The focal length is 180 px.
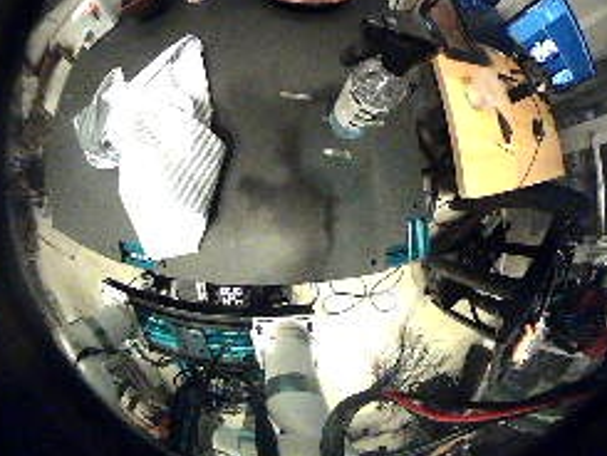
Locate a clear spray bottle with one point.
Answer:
(367,90)

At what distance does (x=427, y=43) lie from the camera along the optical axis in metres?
0.074

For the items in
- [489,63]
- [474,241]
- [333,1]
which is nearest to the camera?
[333,1]

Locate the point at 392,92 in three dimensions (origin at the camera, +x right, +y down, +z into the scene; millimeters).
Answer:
(91, -137, 143)

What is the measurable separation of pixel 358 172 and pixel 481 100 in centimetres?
41.4

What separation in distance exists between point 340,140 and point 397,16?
0.742 feet

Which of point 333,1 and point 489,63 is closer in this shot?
point 333,1

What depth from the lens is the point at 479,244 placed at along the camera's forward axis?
0.998m

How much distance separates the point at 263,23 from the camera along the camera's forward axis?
239 millimetres

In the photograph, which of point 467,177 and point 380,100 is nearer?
point 380,100

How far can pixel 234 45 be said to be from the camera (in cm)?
24.8

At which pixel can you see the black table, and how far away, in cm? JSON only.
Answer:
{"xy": [283, 197], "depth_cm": 30.1}

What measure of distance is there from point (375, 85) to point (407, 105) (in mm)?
226

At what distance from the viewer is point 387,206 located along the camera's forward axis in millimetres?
313

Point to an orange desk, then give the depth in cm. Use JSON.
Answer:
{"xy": [501, 127], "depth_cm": 31.5}

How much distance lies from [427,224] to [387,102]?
10.77 inches

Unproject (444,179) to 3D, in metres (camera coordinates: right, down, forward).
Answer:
(0.959, -0.271, 1.017)

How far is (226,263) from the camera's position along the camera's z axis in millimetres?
313

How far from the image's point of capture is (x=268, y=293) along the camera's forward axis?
0.819 meters

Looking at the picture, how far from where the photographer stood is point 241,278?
31.8 cm
